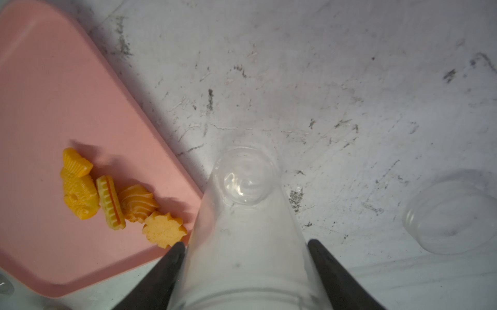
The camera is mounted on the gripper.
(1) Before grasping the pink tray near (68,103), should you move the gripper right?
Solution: no
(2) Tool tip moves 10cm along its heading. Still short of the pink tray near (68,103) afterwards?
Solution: no
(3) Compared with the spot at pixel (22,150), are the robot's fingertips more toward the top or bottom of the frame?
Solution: bottom
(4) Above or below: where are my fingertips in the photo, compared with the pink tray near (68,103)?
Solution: below
